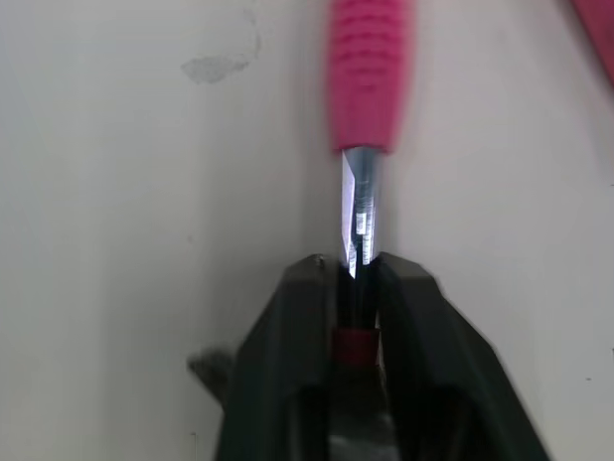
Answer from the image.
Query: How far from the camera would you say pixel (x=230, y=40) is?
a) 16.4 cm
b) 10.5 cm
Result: b
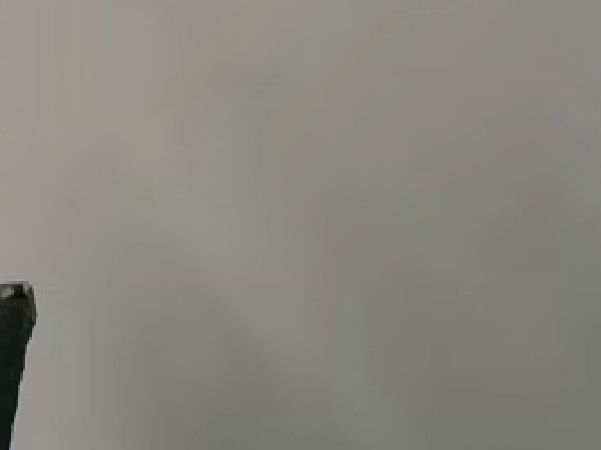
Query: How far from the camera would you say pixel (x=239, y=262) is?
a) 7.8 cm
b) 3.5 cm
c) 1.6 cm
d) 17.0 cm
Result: d
